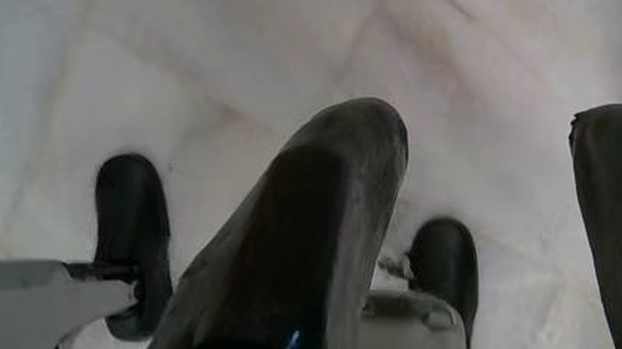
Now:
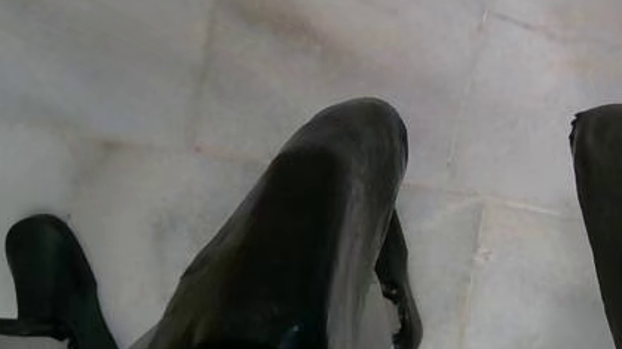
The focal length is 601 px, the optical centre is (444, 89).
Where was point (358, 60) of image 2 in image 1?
[489, 108]
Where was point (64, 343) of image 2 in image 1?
[131, 287]
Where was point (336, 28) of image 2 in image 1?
[478, 72]
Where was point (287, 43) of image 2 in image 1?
[427, 71]
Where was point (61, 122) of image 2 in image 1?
[193, 76]
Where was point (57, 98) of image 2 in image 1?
[196, 53]
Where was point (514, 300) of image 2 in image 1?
out of view
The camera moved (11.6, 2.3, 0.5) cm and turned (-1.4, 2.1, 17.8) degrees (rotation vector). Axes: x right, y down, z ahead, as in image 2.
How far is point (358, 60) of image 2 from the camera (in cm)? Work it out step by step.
Match in image 1: (489, 108)
Lens distortion: small
Without the rotation = (489, 108) rotated by (1.4, -2.1, -17.8) degrees = (469, 82)
Parallax in x = 469 - 358 = 111 px
Pixels from centre = 469 - 444 = 25 px
Depth = (focal length * move right - pixels from centre * move ahead) / parallax = (601 * 11.6 - 25 * 0.5) / 111 = (6971.6 - 12.5) / 111 = 6959.1 / 111 = 62.7 cm
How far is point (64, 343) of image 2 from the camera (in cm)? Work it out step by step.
Match in image 1: (131, 287)
Lens distortion: small
Without the rotation = (131, 287) rotated by (1.4, -2.1, -17.8) degrees = (181, 364)
Parallax in x = 181 - 64 = 117 px
Pixels from centre = 181 - 444 = -263 px
Depth = (focal length * move right - pixels from centre * move ahead) / parallax = (601 * 11.6 - (-263) * 0.5) / 117 = (6971.6 - (-131.5)) / 117 = 7103.1 / 117 = 60.7 cm
